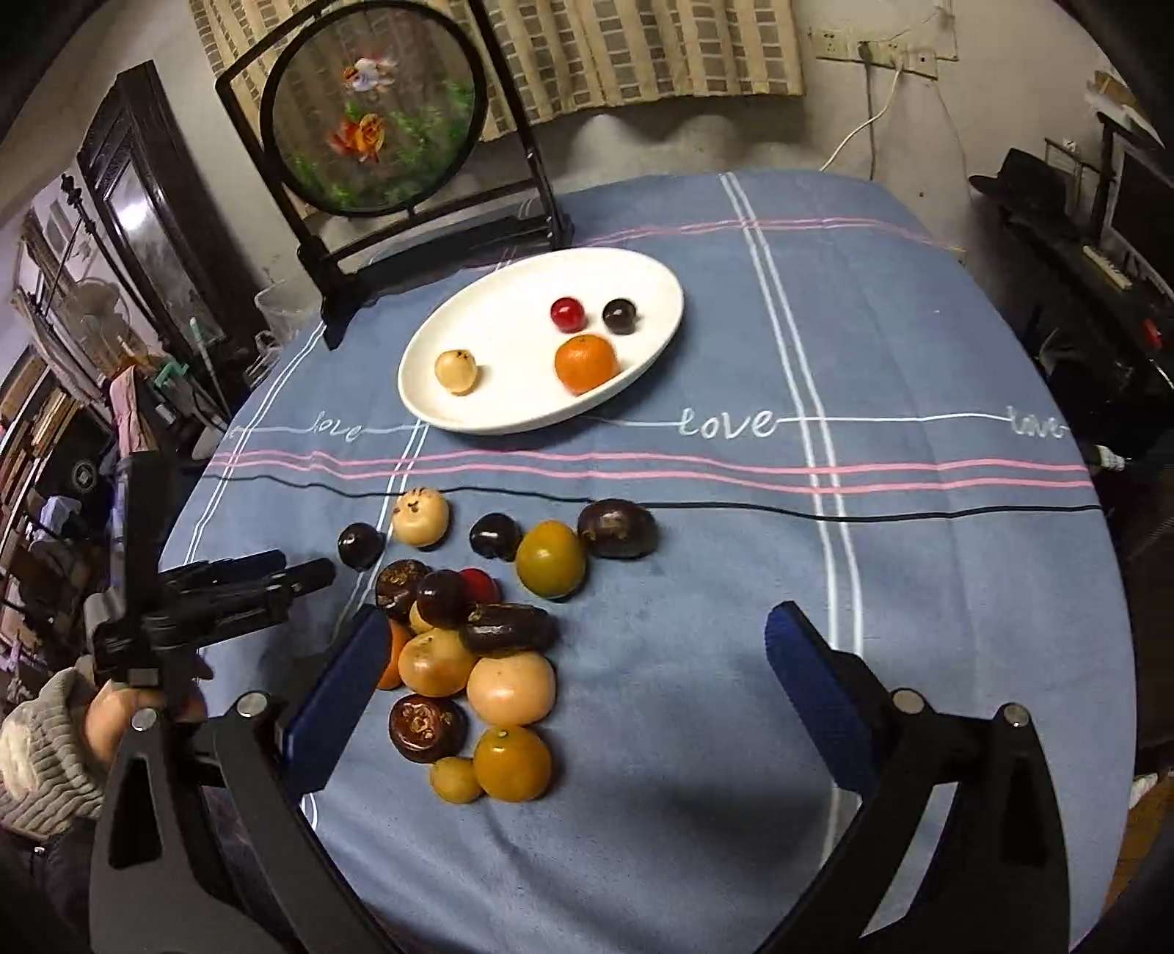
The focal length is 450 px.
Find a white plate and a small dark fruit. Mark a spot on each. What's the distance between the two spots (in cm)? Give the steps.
White plate: pixel (499, 319), depth: about 43.4 cm
Small dark fruit: pixel (613, 528), depth: about 23.0 cm
Difference across the image: about 21.2 cm
Depth difference = 43.4 - 23.0 = 20.4 cm
Total distance = sqrt(difference across the image^2 + depth difference^2) = sqrt(21.2^2 + 20.4^2) = 29.4 cm
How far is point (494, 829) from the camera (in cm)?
17.4
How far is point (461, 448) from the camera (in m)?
0.34
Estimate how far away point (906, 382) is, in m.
0.25
